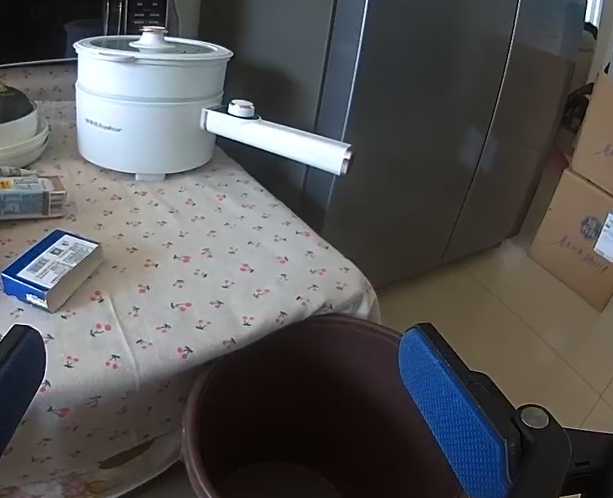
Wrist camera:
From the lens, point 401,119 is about 64.9 centimeters away.
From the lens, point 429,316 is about 90.3 centimeters away.
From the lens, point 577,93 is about 206.7 centimeters away.
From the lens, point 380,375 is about 44.4 centimeters away.
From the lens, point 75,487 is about 32.5 centimeters away.
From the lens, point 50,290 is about 30.5 centimeters away.
